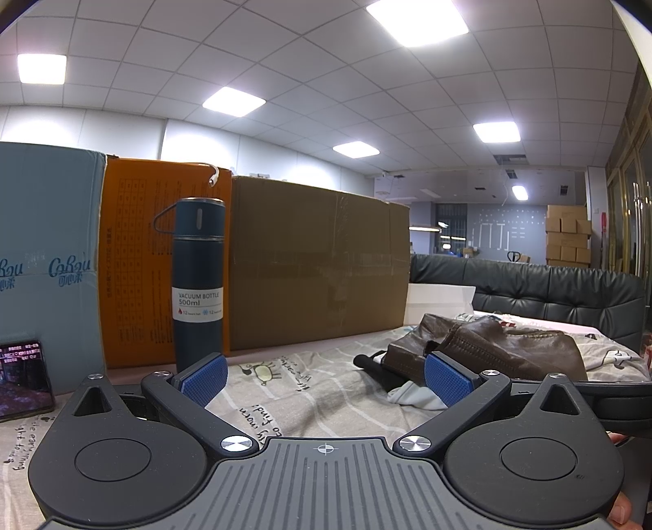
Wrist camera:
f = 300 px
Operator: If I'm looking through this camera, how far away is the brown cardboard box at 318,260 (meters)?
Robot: About 0.509 m
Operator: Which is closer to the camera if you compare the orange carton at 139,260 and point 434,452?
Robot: Point 434,452
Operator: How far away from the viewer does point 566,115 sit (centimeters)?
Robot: About 214.9 cm
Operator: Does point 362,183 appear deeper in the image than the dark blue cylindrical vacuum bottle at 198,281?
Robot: Yep
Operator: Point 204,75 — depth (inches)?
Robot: About 93.0 in
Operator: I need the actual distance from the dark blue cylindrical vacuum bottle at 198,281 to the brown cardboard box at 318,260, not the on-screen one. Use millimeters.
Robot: About 232 mm
